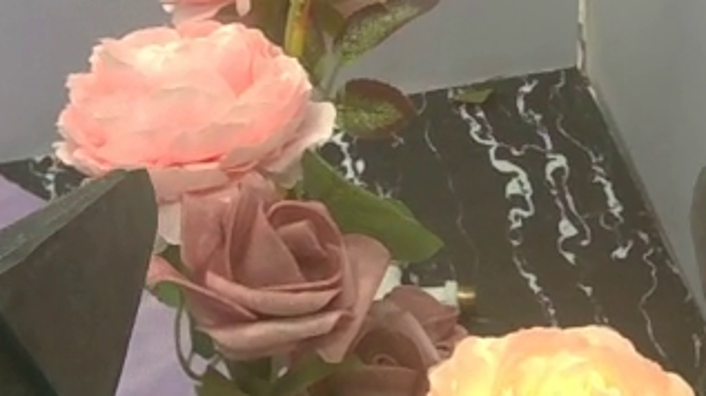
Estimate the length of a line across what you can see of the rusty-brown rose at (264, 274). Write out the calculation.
True size ≈ 4.8 cm
Opposite edges: (185, 223), (357, 335)
Size in pixels = √((357 - 185)² + (335 - 223)²) = 205 px
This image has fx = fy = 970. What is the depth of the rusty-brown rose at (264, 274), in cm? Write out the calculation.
Distance from the camera = focal length · true size / size in pixels = 970 · 4.8 / 205 = 22.7 cm
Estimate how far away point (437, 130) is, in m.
0.896
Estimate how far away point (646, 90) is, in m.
0.765
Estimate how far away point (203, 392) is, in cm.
26.3
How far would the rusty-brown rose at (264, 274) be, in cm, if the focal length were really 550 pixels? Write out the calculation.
Distance from the camera = focal length · true size / size in pixels = 550 · 4.8 / 205 = 12.9 cm
